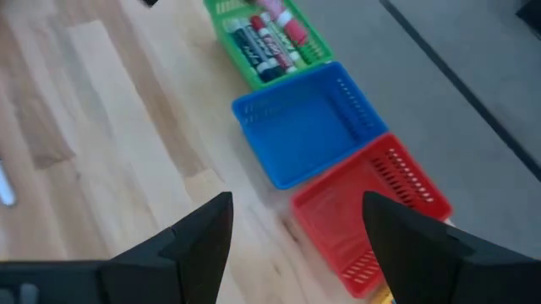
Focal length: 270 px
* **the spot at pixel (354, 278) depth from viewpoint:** 28 cm
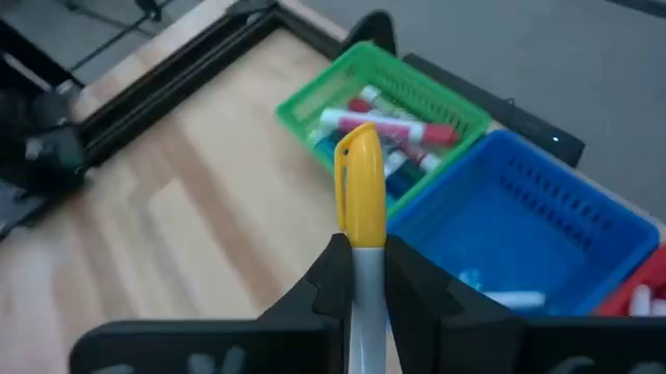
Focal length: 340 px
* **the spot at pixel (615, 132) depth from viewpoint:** 112 cm
